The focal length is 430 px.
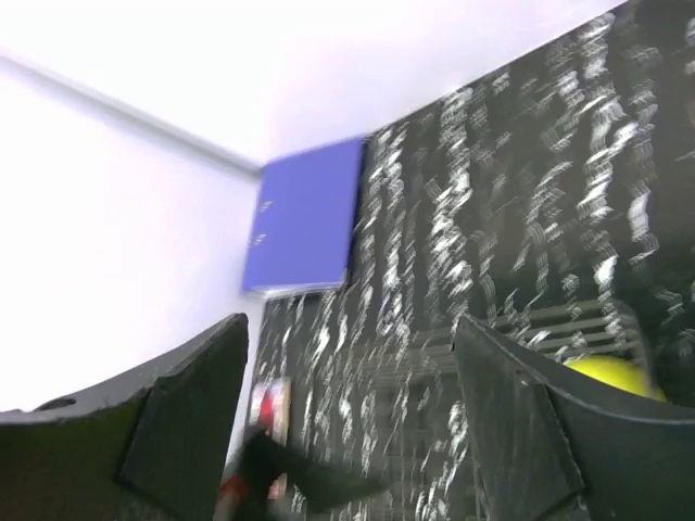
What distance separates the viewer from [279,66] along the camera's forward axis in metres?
0.702

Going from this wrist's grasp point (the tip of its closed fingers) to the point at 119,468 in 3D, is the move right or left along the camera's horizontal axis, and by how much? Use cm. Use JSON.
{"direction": "left", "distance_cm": 3.6}

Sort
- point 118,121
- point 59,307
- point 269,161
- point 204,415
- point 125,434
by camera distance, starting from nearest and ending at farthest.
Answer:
point 125,434
point 204,415
point 59,307
point 118,121
point 269,161

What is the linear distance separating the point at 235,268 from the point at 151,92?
1.291ft

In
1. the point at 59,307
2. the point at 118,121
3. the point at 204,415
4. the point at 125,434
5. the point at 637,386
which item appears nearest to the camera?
the point at 125,434

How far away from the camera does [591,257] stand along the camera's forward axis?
46.9cm

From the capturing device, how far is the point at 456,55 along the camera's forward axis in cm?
64.0

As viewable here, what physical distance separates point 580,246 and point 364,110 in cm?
47.4

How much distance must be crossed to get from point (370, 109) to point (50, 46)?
55.6 cm

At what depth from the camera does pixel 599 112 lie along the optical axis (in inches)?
19.95

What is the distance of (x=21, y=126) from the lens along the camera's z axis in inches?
29.01

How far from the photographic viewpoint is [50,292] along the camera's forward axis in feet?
2.403

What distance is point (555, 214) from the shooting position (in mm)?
514

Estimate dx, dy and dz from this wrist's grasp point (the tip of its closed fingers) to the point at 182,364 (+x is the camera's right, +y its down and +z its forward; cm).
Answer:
(-3.7, 0.3, -5.3)

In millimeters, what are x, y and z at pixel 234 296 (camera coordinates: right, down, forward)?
(-266, 71, 959)

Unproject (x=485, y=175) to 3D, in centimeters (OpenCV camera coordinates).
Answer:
(19.3, -13.0, 61.1)

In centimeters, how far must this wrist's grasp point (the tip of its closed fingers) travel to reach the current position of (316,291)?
69.9

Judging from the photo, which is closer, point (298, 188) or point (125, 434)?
point (125, 434)

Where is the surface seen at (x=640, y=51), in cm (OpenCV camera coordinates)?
(33.7, -25.0, 49.1)

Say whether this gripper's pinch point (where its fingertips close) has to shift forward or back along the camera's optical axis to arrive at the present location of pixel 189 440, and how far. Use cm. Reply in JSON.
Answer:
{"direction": "back", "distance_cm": 5.3}

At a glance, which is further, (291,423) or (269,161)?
(269,161)

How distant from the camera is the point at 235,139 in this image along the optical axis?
3.061ft

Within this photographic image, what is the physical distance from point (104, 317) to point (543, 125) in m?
0.798

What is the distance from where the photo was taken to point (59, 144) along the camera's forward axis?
0.770 meters

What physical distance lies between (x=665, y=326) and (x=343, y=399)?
1.522ft

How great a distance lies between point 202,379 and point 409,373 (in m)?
0.540

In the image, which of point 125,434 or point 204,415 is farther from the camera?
point 204,415
